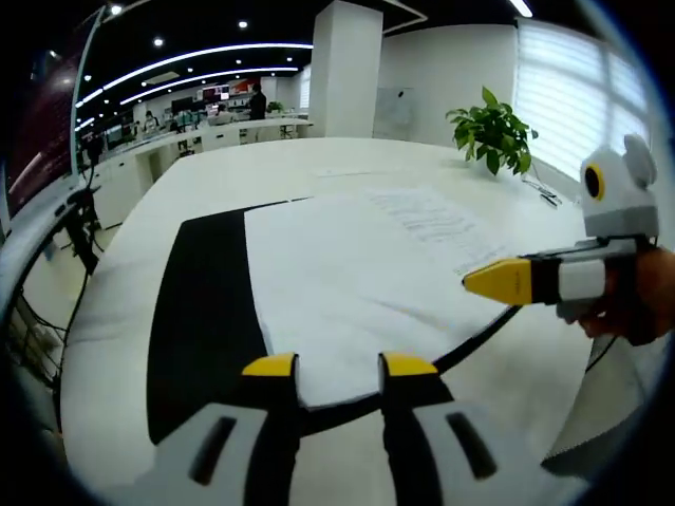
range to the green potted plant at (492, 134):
0.59 metres
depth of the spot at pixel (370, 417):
0.11 metres
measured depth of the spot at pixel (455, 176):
0.59 metres
